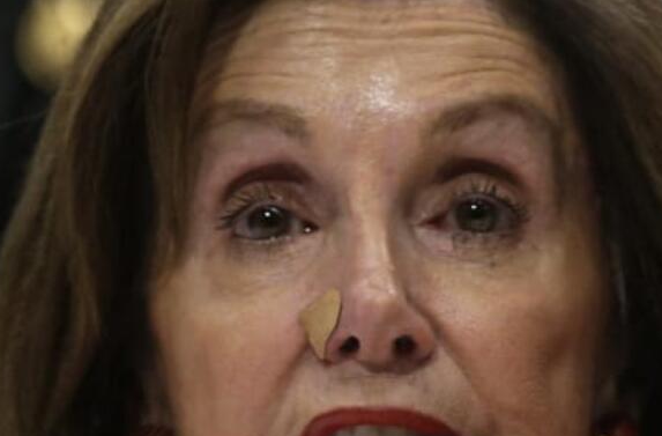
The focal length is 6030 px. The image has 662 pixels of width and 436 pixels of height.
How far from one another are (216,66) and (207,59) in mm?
16

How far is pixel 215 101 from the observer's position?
520 cm

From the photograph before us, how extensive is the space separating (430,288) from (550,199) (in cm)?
20

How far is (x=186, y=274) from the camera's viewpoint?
521 centimetres

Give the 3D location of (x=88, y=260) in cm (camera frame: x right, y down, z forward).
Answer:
(-21, 4, 529)

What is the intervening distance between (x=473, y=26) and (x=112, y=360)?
481 mm

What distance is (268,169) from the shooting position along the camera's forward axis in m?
5.10

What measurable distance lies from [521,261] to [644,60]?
22 cm

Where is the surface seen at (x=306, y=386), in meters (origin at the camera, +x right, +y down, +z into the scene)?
(-0.02, 0.14, 4.97)

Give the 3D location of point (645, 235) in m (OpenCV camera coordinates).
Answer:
(0.27, 0.02, 5.22)

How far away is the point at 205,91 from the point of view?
205 inches

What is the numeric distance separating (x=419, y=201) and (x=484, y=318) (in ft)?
0.44

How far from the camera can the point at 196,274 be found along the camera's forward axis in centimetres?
520

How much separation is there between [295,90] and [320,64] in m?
0.03

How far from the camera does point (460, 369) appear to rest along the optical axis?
195 inches

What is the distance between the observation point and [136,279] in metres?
5.36

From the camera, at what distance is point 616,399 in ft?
17.4

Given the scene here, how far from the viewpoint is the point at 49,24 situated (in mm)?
7816
